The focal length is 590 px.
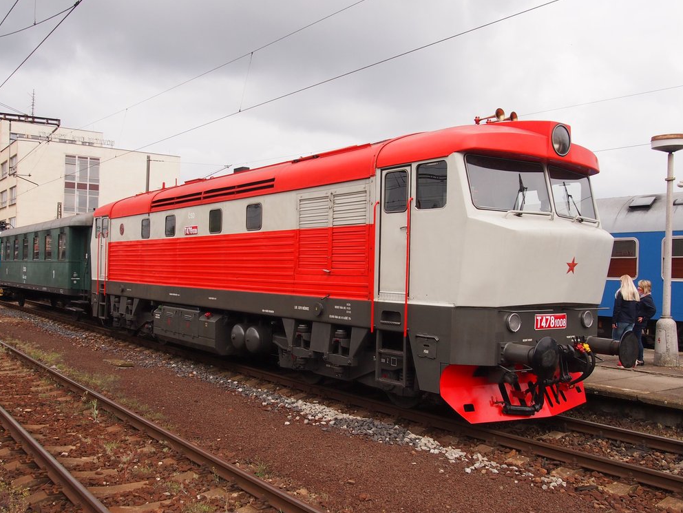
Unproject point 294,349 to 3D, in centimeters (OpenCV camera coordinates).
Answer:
(-75, 147, 925)

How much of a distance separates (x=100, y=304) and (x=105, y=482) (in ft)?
36.2

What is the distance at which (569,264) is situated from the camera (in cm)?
759

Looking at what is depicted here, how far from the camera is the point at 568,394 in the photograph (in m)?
8.06

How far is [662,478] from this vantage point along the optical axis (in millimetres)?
5934

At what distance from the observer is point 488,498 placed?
566 cm

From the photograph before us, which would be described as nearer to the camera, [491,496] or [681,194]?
[491,496]

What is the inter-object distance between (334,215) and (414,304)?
1.99 meters

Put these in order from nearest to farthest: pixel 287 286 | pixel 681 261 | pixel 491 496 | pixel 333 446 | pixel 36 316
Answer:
pixel 491 496 → pixel 333 446 → pixel 287 286 → pixel 681 261 → pixel 36 316

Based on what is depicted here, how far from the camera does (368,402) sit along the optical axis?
8.62m

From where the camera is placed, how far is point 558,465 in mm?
6575

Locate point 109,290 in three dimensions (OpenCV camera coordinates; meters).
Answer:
(-6.16, 0.90, 15.54)

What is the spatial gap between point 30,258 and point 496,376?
69.5ft

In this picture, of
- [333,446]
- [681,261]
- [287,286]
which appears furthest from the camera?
[681,261]

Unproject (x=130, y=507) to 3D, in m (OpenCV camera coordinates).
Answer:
(-1.98, 2.35, 5.42)

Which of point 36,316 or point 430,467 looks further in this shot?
point 36,316

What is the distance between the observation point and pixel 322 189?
8.77m

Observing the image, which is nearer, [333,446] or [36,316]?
[333,446]

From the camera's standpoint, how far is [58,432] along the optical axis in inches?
303

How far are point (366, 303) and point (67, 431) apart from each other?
4359 mm

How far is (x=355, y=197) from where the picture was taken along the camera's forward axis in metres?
8.25

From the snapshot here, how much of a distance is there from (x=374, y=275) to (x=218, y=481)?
3280 millimetres

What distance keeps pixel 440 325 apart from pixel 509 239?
127 cm
